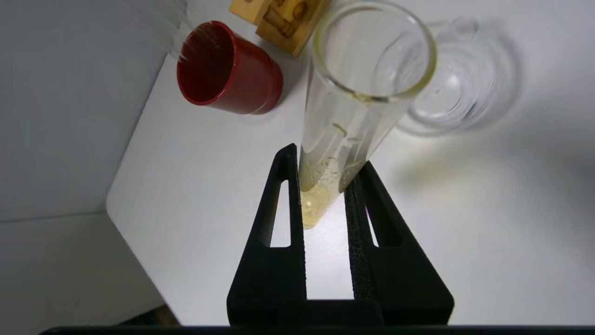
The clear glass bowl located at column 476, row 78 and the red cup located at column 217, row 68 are 10.0 inches apart.
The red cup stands 3.7 inches high.
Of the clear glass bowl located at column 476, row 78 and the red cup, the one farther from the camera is the red cup.
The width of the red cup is 2.9 inches.
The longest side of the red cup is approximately 4.4 inches.
